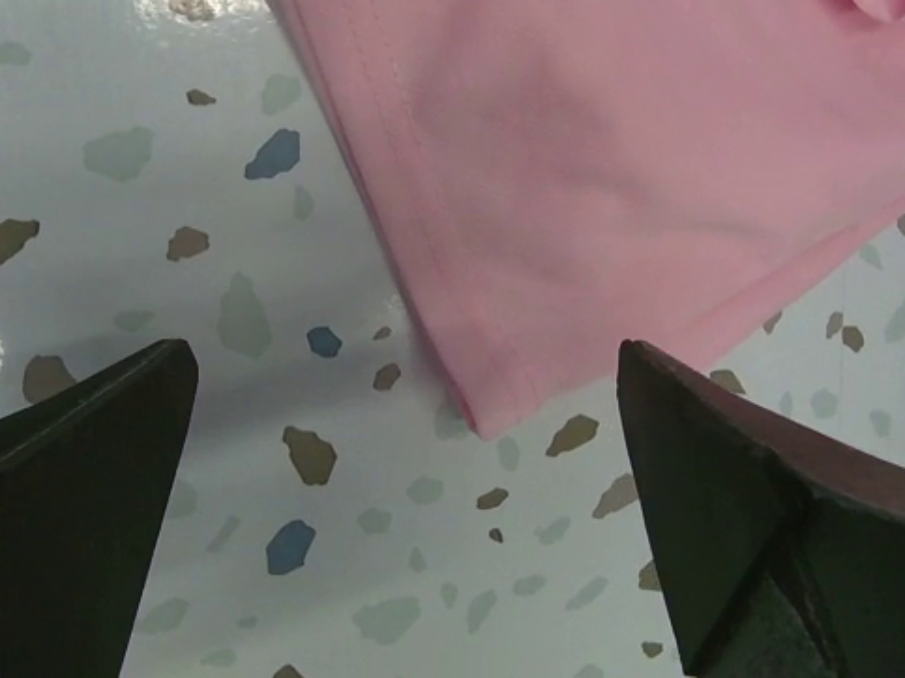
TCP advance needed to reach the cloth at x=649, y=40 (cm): 9
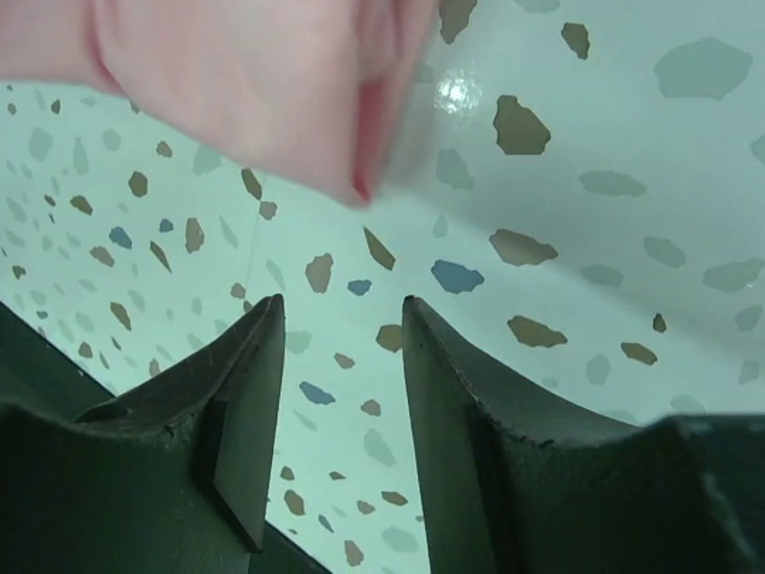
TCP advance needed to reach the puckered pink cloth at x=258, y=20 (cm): 7
